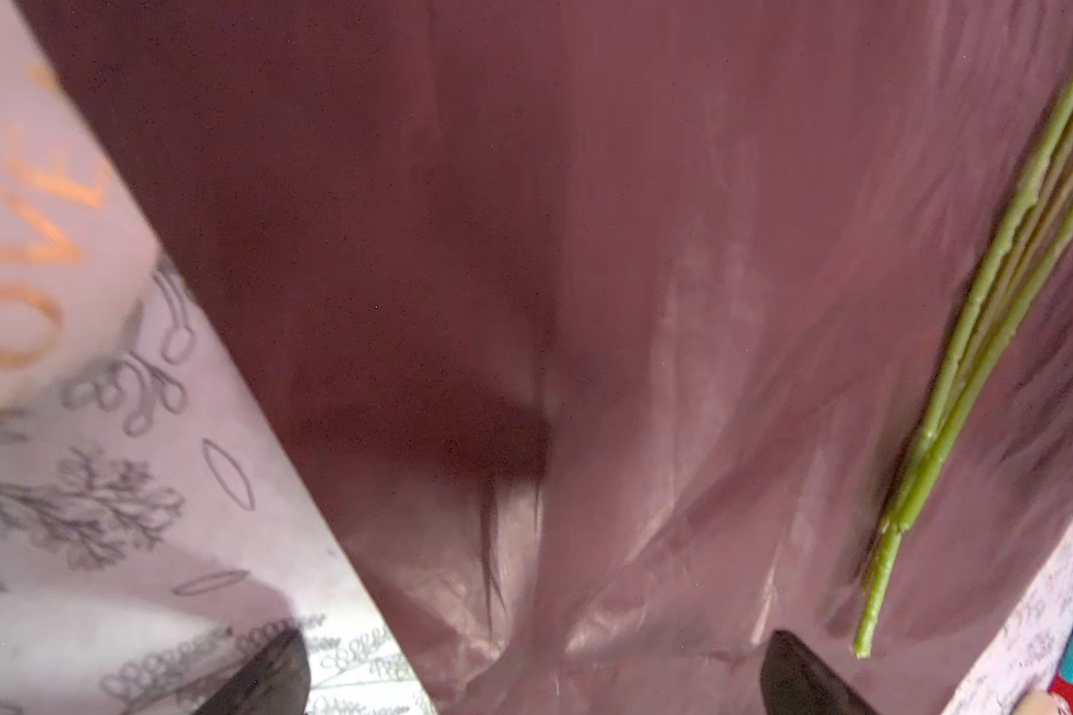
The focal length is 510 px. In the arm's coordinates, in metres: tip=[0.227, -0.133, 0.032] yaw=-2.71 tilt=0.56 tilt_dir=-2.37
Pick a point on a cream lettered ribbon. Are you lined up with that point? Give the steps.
Cream lettered ribbon: at (10, 265)
Where the gripper would land: (475, 575)
Offset right in the image ≈ -0.063 m
Offset up in the image ≈ 0.069 m
Image right, in the arm's axes = (cos(yaw), sin(yaw)) = (cos(-2.71), sin(-2.71)) = (-0.908, -0.418)
Image up, in the arm's axes = (-sin(yaw), cos(yaw)) = (0.418, -0.908)
Move = offset right × image right + offset up × image up = -0.063 × (-0.908, -0.418) + 0.069 × (0.418, -0.908) = (0.086, -0.036) m
New position = tip + move = (0.227, -0.133) + (0.086, -0.036) = (0.313, -0.169) m
Distance to move = √(0.086² + (-0.036)²) = 0.093 m
Lined up (within 0.02 m)? 0.093 ≥ 0.02, so no
